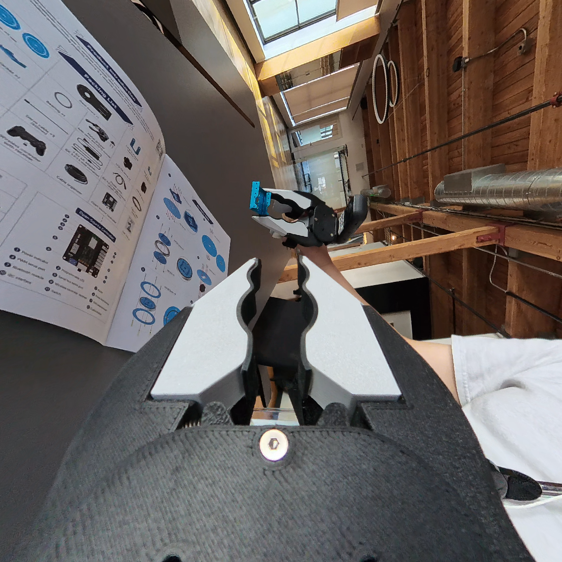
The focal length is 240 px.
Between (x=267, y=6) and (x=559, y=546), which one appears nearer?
(x=559, y=546)

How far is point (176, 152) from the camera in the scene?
380 millimetres

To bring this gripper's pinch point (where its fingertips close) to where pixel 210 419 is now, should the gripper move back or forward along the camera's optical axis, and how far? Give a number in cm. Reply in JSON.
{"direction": "back", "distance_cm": 9.5}

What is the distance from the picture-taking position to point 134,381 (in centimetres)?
6.7

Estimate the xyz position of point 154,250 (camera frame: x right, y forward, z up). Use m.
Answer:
(-0.157, 0.294, 0.038)

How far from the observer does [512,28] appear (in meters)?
2.727

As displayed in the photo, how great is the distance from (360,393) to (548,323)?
4270 mm

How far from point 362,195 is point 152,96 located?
34.7 centimetres

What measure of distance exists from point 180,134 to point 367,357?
0.470m

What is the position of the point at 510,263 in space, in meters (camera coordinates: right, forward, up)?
(2.714, 2.790, 0.203)

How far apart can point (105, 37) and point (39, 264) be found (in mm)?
303

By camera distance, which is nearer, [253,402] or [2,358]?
[2,358]

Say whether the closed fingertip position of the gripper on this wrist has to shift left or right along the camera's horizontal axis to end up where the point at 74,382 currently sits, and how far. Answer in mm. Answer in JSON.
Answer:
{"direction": "left", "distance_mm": 161}

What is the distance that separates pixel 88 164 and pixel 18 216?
0.080m

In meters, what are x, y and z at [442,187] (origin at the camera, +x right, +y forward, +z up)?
(2.421, 3.543, 1.401)

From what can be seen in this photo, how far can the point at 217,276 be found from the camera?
440 mm

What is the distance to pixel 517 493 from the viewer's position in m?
0.233

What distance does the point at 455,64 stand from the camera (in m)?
3.188

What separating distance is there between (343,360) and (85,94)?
1.040ft

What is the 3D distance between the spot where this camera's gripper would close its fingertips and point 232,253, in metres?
0.390

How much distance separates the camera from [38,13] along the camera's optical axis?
0.198 meters

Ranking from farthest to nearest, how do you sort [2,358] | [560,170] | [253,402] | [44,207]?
1. [560,170]
2. [253,402]
3. [44,207]
4. [2,358]

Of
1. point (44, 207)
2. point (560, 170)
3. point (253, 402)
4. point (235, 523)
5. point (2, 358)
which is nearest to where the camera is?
point (235, 523)

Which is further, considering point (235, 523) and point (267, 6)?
point (267, 6)

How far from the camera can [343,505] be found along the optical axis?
42 mm

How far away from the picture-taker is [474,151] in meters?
3.429

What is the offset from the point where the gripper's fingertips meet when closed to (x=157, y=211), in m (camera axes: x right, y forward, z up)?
(-0.162, 0.157, 0.077)
